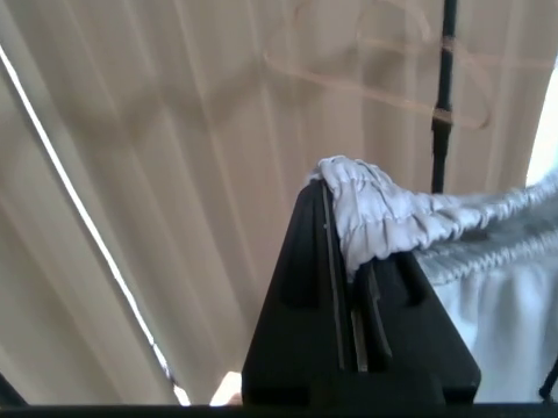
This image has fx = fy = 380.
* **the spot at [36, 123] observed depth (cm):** 61
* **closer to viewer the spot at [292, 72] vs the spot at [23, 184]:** spot at [23, 184]
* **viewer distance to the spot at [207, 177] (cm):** 78
